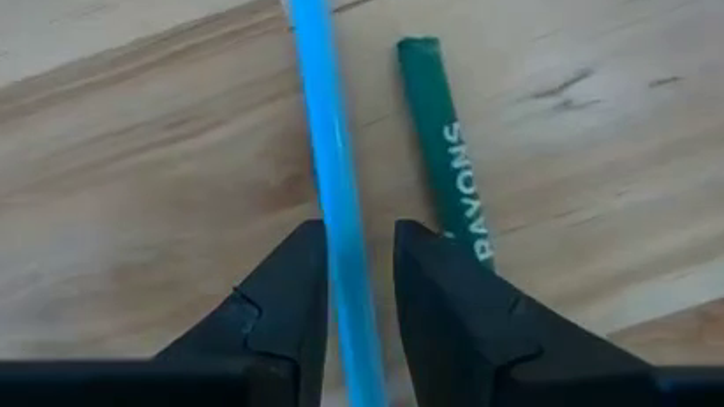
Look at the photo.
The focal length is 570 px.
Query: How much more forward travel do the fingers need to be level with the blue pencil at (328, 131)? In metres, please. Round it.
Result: 0.02 metres
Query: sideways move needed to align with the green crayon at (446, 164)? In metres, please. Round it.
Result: 0.02 metres right
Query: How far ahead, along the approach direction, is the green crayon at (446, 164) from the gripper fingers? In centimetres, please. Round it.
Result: 2 centimetres
